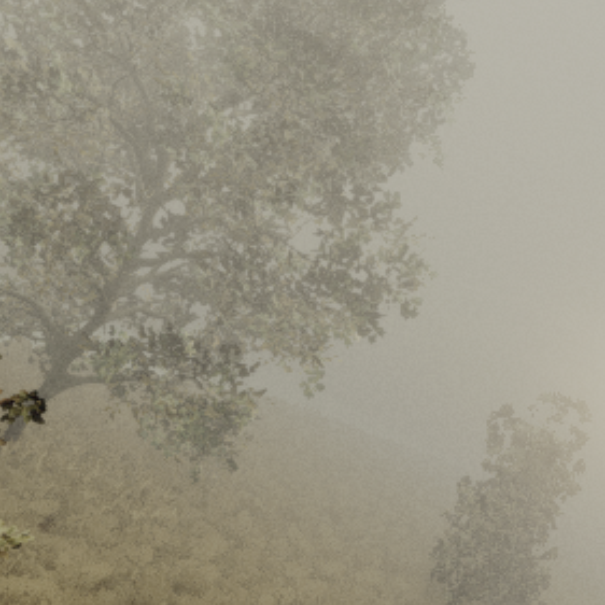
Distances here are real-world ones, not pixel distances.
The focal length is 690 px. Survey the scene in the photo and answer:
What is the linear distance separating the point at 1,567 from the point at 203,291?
27.4ft

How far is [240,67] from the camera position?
11976mm

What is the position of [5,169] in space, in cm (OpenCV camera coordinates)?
(-559, -262, 1497)

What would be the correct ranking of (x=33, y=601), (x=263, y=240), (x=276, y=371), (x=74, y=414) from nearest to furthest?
(x=33, y=601), (x=263, y=240), (x=74, y=414), (x=276, y=371)

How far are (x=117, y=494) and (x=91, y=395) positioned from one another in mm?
7383

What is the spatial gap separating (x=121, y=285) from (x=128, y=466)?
5176 mm

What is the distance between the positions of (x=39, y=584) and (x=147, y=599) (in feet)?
6.92

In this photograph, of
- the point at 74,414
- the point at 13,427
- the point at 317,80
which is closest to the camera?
the point at 317,80

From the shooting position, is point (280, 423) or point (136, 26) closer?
point (136, 26)

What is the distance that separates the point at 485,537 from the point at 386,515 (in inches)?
327

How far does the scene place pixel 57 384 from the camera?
16585 mm

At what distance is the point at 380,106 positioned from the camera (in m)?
16.1

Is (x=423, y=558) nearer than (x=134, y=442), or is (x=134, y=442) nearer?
(x=134, y=442)

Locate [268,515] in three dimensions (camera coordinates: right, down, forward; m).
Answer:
(-0.80, 6.27, 20.88)

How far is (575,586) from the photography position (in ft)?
113

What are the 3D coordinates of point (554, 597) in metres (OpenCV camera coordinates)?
(10.86, 12.66, 27.98)

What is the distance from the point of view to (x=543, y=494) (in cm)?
2238

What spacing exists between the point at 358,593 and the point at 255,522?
135 inches

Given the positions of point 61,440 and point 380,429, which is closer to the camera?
point 61,440
